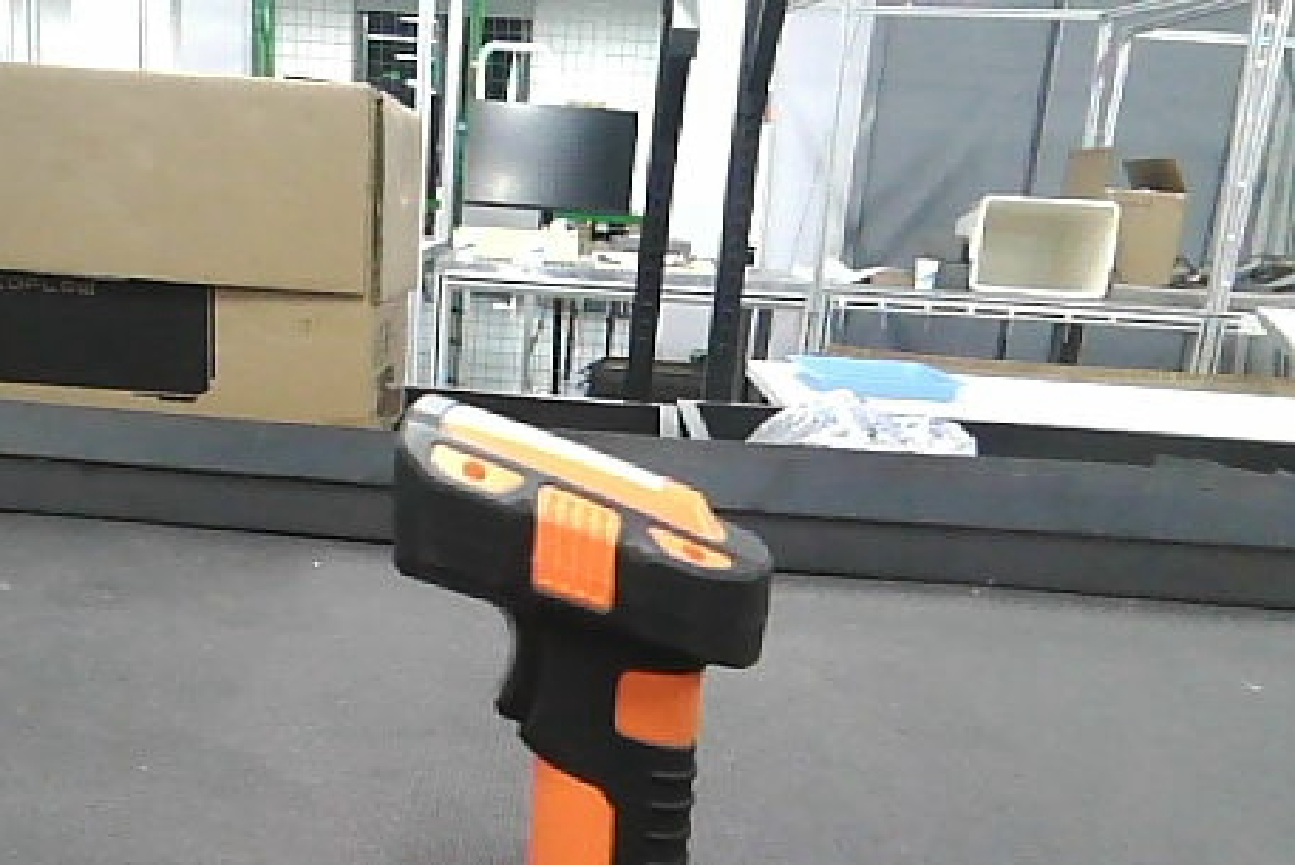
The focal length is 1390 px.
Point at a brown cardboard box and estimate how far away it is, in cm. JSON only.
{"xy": [111, 239], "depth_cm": 92.6}
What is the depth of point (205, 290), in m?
0.941
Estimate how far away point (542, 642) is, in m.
0.338
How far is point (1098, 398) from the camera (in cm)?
226.7
